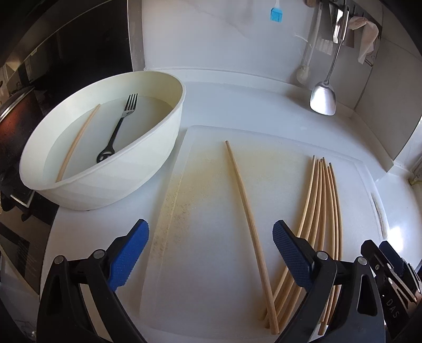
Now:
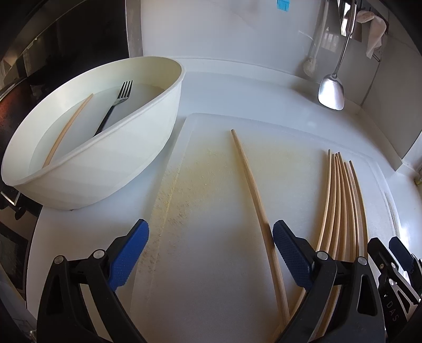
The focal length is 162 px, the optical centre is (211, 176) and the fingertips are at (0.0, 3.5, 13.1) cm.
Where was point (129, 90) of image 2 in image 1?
[135, 102]
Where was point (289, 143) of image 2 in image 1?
[277, 150]
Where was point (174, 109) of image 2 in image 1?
[177, 124]
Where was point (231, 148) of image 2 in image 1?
[225, 156]
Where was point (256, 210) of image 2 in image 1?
[244, 210]
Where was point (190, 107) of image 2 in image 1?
[190, 119]
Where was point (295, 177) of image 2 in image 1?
[280, 181]
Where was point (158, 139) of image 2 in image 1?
[164, 150]
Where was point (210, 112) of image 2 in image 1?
[208, 123]
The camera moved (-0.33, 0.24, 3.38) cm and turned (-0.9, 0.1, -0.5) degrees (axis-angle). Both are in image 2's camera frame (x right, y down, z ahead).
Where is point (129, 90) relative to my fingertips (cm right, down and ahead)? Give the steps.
In image 1: (135, 102)
Lens distortion: too large to triangulate
Depth by eye: about 22.2 cm
Right of the camera: about -13.9 cm
Down from the camera: about -14.7 cm
Offset = (right, down, depth) - fingertips = (-13.9, -14.7, 22.2) - (0.0, 3.5, 13.1) = (-13.9, -18.2, 9.1) cm
Would the fingertips close on that exact spot? no
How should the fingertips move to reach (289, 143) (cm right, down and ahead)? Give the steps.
In image 1: (277, 150)
Lens distortion: too large to triangulate
Depth by eye: about 19.0 cm
Right of the camera: about 10.1 cm
Down from the camera: about -4.3 cm
Offset = (right, down, depth) - fingertips = (10.1, -4.3, 19.0) - (0.0, 3.5, 13.1) = (10.1, -7.8, 5.9) cm
Would the fingertips close on that exact spot? no
